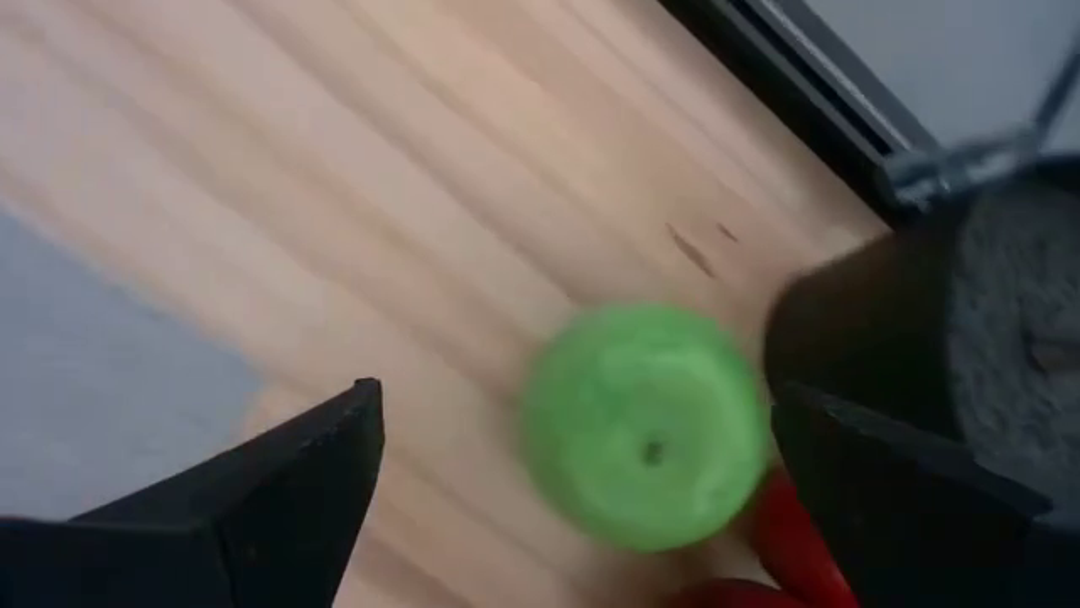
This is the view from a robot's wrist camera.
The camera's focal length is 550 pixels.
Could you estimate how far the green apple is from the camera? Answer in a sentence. The green apple sits 15.0 centimeters from the camera.
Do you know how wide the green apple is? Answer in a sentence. The green apple is approximately 7.2 centimeters in width.
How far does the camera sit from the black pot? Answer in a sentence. The black pot lies at roughly 15.1 centimeters from the camera.
